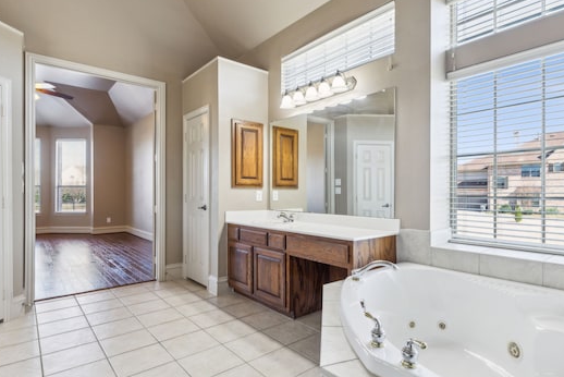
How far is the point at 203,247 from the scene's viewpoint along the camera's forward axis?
390 centimetres

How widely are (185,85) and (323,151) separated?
7.22 ft

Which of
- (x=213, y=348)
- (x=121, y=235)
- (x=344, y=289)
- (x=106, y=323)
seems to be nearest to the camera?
(x=344, y=289)

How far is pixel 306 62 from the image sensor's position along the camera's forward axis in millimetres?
3617

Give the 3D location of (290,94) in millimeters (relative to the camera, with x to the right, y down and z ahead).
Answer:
(93, -992, 3553)

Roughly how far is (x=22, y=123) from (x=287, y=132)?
2.53 metres

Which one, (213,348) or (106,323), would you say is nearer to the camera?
(213,348)

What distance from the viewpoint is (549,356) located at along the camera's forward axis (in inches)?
58.7

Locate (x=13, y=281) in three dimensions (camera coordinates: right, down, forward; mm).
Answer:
(-2385, 834, 3050)

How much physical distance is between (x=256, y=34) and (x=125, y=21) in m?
1.50

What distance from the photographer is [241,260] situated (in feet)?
11.3

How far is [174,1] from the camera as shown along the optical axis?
166 inches

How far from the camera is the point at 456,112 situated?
2537 millimetres

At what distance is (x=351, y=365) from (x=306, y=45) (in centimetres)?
314

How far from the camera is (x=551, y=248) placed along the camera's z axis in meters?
2.06

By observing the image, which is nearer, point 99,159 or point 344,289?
point 344,289

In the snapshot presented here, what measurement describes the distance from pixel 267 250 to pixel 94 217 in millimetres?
7043

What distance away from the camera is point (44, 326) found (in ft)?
9.26

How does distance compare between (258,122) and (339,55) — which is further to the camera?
(258,122)

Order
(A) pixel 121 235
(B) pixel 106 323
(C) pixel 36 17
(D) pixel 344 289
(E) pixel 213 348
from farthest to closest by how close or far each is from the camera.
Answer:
1. (A) pixel 121 235
2. (C) pixel 36 17
3. (B) pixel 106 323
4. (E) pixel 213 348
5. (D) pixel 344 289

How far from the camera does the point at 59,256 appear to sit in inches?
225

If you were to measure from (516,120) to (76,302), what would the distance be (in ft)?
13.8

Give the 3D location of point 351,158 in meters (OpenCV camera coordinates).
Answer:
(0.63, -0.27, 3.00)
